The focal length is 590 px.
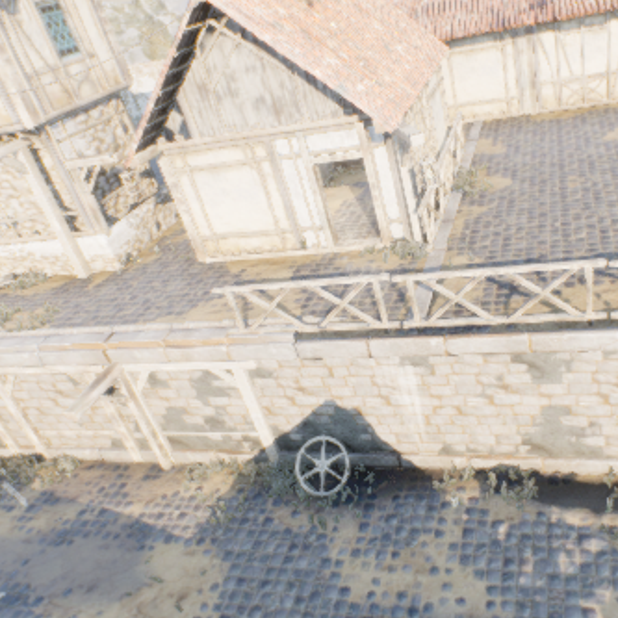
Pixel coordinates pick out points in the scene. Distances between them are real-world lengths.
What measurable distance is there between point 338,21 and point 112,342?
8680 mm

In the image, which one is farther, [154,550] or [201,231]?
[201,231]

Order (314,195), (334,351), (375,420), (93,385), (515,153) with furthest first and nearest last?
(515,153) → (314,195) → (93,385) → (375,420) → (334,351)

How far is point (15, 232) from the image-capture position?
17.5 meters

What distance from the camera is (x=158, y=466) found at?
14.7m

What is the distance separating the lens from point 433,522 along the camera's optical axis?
432 inches

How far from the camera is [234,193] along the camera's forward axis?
14.2 metres

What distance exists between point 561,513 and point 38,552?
10.6 m

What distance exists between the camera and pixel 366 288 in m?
12.3

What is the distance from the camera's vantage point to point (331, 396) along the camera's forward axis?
39.0 feet

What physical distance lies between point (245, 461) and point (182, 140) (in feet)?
23.9

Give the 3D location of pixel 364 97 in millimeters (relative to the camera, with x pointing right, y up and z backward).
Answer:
(1140, 4124, -11351)

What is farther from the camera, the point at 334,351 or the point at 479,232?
the point at 479,232

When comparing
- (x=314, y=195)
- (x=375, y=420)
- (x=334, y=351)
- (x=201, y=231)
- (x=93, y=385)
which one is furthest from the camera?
(x=201, y=231)

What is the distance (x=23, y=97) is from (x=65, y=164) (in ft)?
5.76

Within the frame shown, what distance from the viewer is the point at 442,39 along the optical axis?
1823 cm

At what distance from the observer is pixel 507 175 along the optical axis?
50.6ft

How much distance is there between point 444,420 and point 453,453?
35.8 inches

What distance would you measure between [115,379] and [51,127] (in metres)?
6.59

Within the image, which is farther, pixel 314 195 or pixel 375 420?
pixel 314 195

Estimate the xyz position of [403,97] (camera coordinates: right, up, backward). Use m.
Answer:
(2.07, 4.52, -12.33)

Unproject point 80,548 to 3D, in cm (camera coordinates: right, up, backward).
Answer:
(-453, -488, -1321)

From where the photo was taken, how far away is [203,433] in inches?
543
